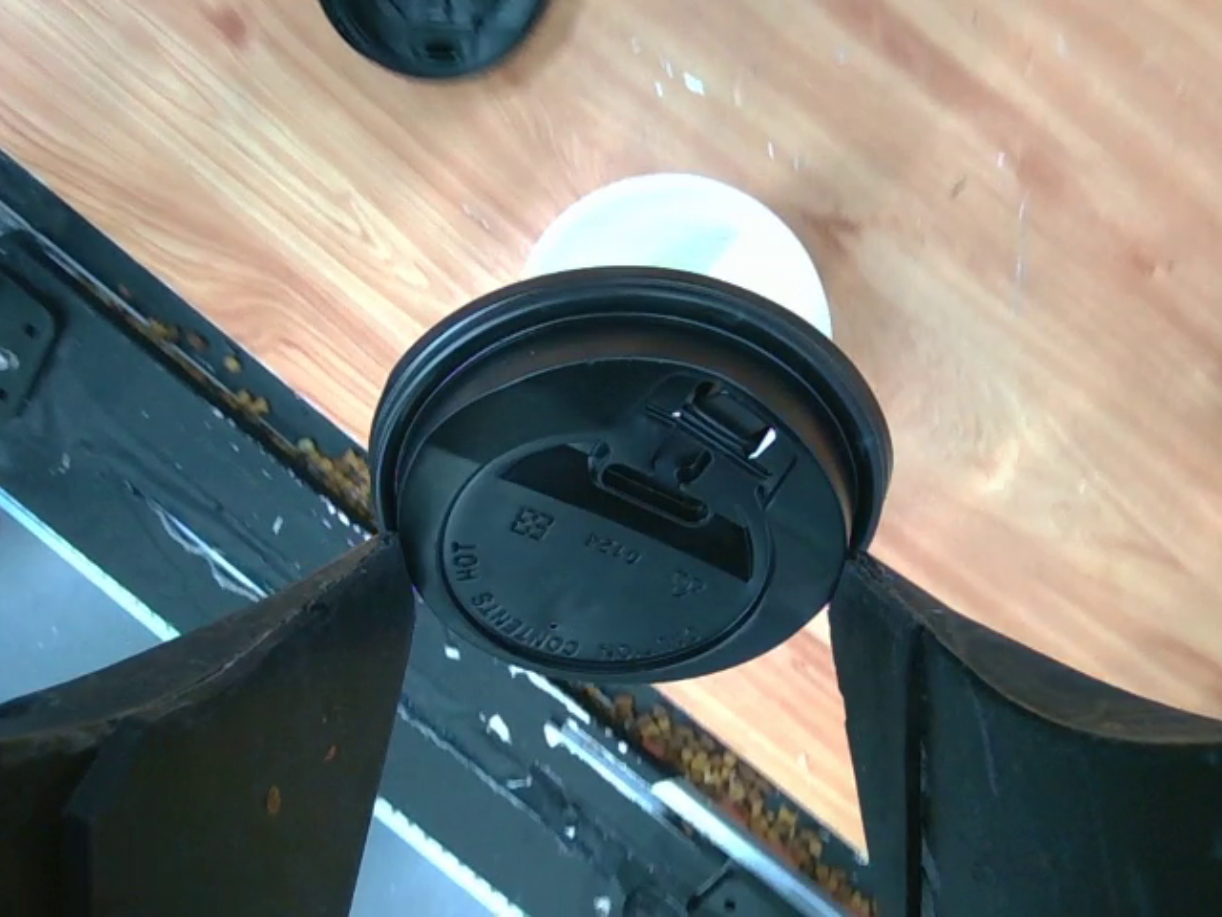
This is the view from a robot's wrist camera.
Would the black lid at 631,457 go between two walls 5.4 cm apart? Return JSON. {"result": false}
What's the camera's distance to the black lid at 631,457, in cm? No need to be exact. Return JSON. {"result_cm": 13}
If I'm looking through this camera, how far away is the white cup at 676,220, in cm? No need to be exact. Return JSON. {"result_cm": 22}
